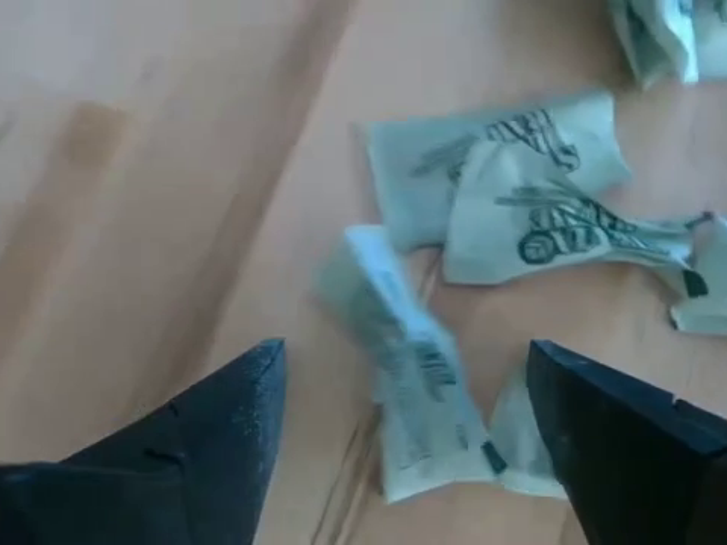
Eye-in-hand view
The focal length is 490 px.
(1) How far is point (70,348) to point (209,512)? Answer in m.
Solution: approximately 0.069 m
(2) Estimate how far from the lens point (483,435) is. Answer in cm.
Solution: approximately 10.7 cm
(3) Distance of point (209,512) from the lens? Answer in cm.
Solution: approximately 6.7 cm
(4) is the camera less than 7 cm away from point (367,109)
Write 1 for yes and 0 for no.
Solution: 0
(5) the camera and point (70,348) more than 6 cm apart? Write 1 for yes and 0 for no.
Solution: 1
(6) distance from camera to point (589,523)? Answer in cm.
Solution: approximately 8.3 cm
